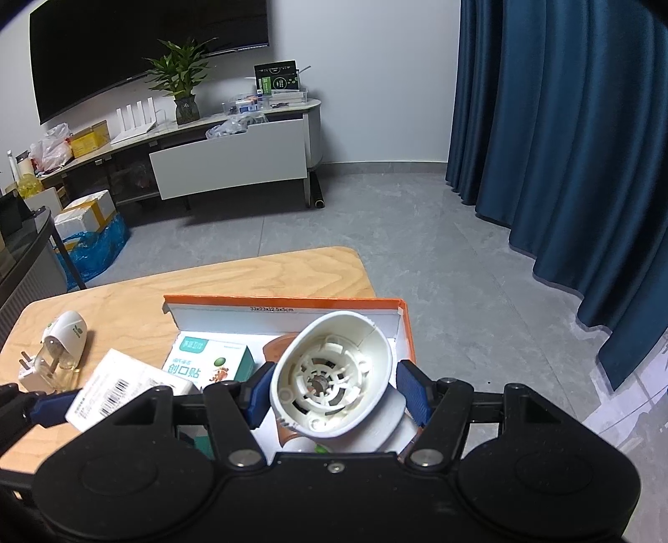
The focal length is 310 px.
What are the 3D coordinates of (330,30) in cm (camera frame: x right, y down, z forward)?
(-1.9, -118.6, 103.2)

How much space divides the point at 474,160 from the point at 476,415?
1.369 metres

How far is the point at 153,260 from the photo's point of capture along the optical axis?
3.485 feet

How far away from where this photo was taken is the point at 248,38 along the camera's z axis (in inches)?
38.65

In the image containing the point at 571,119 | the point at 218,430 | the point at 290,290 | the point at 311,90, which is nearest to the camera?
the point at 218,430

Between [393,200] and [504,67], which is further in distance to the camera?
[393,200]

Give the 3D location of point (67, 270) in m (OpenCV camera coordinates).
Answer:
(-0.824, -0.074, 0.692)

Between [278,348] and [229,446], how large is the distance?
19.6 centimetres

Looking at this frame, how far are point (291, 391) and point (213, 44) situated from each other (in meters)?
1.506

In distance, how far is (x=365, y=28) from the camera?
40.42 inches

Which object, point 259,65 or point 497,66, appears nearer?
point 497,66

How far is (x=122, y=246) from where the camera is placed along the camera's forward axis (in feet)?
3.776

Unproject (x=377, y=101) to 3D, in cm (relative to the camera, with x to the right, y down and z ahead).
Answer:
(20.6, -93.3, 129.8)

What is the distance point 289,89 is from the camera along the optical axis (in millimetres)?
1149

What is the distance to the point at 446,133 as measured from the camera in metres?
1.408

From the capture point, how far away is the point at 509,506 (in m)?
0.038

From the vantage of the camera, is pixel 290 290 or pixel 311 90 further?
pixel 311 90

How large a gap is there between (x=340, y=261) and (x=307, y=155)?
33.40 inches

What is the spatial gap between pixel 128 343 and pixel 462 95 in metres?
1.487

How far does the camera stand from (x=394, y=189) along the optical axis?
143.5cm

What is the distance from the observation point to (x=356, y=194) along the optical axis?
4.546 feet

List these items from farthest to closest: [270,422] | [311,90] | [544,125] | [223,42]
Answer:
[311,90]
[223,42]
[544,125]
[270,422]

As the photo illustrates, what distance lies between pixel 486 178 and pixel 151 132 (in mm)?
1448
